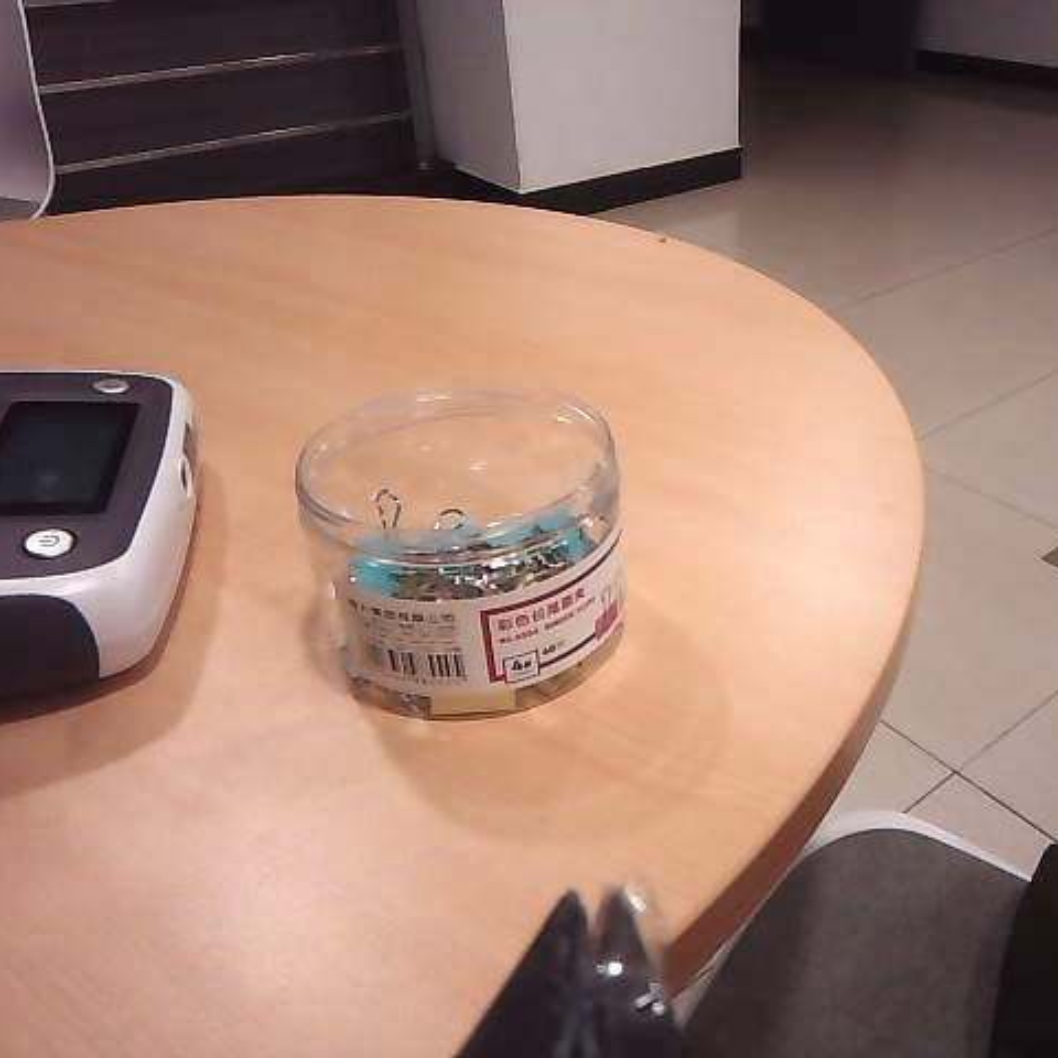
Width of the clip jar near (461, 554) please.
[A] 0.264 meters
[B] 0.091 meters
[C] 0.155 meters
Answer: [B] 0.091 meters
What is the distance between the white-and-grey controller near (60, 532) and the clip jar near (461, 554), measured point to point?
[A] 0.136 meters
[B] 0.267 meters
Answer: [A] 0.136 meters
